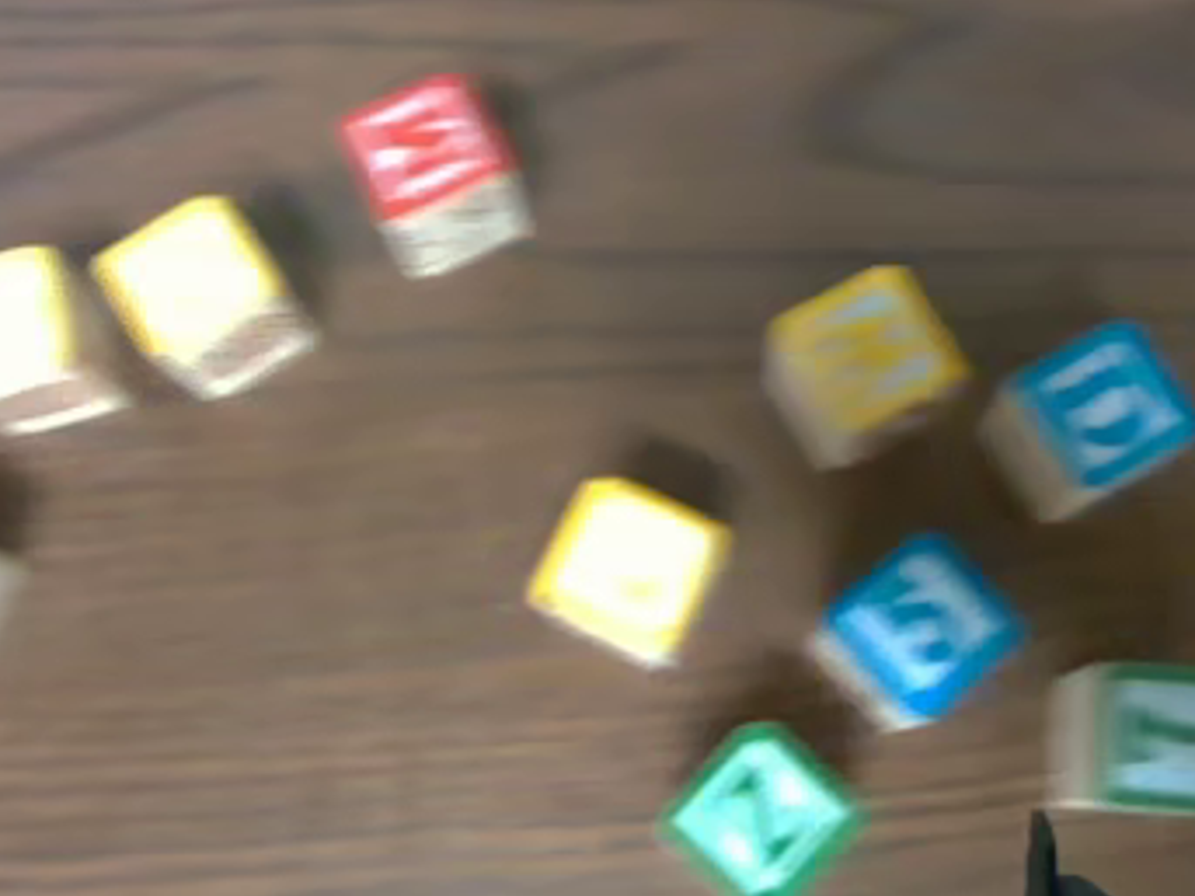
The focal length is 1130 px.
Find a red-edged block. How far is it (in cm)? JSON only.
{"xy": [430, 151], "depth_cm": 25.8}
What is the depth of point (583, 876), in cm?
25.6
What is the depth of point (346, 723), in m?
0.26
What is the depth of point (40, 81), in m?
0.30
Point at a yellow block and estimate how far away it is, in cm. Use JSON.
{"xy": [639, 552], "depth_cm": 23.9}
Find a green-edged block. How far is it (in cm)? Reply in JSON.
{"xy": [761, 821], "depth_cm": 22.9}
